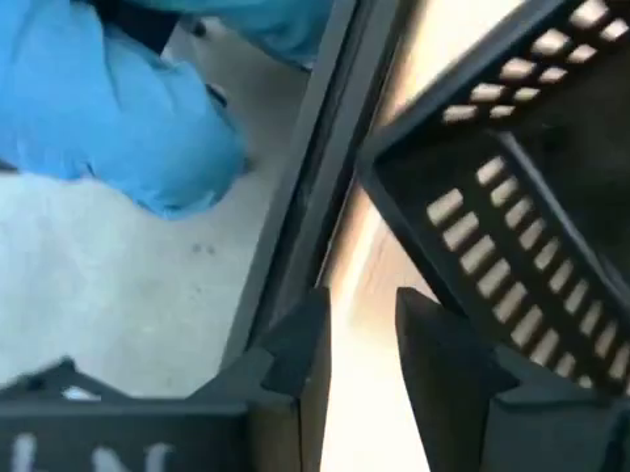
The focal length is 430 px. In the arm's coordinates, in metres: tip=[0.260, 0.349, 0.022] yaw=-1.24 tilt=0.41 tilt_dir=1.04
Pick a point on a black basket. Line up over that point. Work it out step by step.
Black basket: at (467, 165)
Going straight down, the gripper lands at: (389, 288)
Gap right in the picture ≈ 0.023 m
Gap up in the picture ≈ 0.037 m
Picture right, in the arm's axes = (cos(yaw), sin(yaw)) = (cos(-1.24), sin(-1.24)) = (0.325, -0.946)
Picture up, in the arm's axes = (-sin(yaw), cos(yaw)) = (0.946, 0.325)
Move = gap right × picture right + gap up × picture up = 0.023 × (0.325, -0.946) + 0.037 × (0.946, 0.325) = (0.042, -0.010) m
Goal = tip + move = (0.260, 0.349) + (0.042, -0.010) = (0.302, 0.339) m
Length of the move = √(0.042² + (-0.010)²) = 0.043 m
Lined up before the move (within 0.02 m)? 0.043 ≥ 0.02, so no
